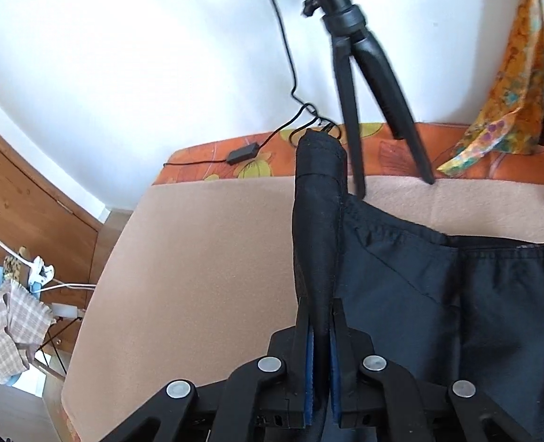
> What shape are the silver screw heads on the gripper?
Round
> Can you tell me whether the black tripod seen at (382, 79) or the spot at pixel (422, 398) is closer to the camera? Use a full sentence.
Out of the black tripod seen at (382, 79) and the spot at pixel (422, 398), closest to the camera is the spot at pixel (422, 398).
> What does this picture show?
A black gripper reaches over dark navy fabric lying on a beige surface, with black stand legs and a cable near a white wall behind it.
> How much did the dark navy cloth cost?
The photo can't tell us its price.
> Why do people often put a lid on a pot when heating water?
The lid keeps heat in, so the water boils sooner.
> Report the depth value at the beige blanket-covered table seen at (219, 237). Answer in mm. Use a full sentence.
The camera sees the beige blanket-covered table seen at (219, 237) at a depth of 372 mm.
